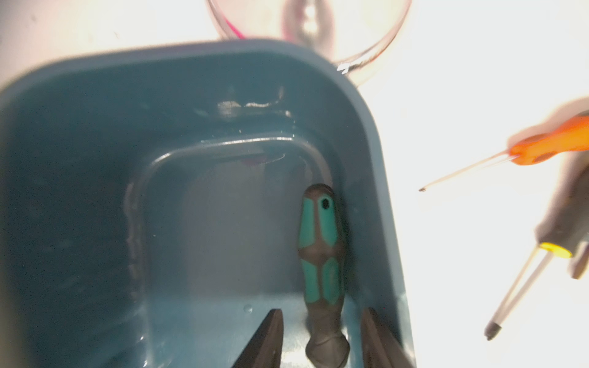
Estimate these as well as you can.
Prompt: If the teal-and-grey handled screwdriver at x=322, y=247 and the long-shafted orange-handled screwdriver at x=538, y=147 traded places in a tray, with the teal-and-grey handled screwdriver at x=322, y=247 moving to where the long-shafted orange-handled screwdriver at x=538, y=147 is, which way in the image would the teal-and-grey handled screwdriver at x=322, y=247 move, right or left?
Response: Right.

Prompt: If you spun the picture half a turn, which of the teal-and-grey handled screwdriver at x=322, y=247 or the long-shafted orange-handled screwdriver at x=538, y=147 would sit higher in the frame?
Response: The teal-and-grey handled screwdriver.

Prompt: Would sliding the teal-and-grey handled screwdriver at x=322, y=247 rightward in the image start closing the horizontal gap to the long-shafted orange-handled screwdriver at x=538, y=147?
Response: Yes.

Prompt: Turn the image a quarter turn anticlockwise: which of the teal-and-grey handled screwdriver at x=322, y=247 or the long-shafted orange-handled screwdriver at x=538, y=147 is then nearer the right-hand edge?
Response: The teal-and-grey handled screwdriver.

